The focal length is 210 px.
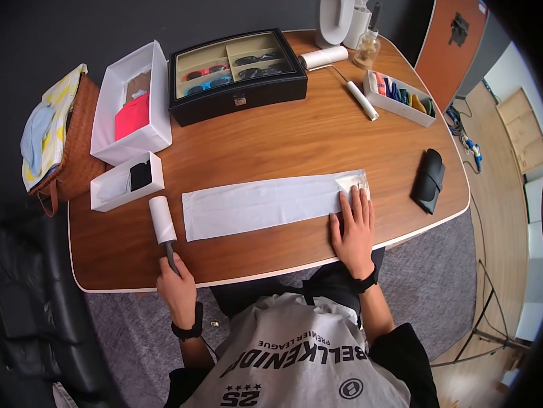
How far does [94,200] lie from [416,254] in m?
1.567

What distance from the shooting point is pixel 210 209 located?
0.445 metres

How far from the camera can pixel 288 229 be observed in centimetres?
44.2

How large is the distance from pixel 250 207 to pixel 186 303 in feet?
0.788

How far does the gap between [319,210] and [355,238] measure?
0.327 feet

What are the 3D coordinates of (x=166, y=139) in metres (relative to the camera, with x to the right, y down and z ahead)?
(-0.258, -0.166, 0.459)

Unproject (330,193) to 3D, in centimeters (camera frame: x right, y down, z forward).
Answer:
(12.9, -2.3, 44.7)

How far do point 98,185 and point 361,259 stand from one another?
67.3 centimetres

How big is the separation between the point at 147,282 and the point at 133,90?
0.608 metres

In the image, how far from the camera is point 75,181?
374mm

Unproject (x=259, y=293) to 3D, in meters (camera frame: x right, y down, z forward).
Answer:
(-0.031, 0.273, 0.595)

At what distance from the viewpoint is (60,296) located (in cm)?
72.8

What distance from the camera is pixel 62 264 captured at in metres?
0.782

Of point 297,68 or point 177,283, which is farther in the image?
point 297,68

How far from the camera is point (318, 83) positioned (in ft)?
1.644

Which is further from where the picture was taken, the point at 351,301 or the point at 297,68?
the point at 351,301

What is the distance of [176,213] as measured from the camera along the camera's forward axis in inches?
17.68

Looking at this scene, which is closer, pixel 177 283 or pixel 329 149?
pixel 177 283

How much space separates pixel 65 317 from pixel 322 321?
1.593m

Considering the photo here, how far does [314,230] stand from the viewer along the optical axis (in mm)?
438

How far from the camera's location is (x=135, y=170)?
1.496 feet
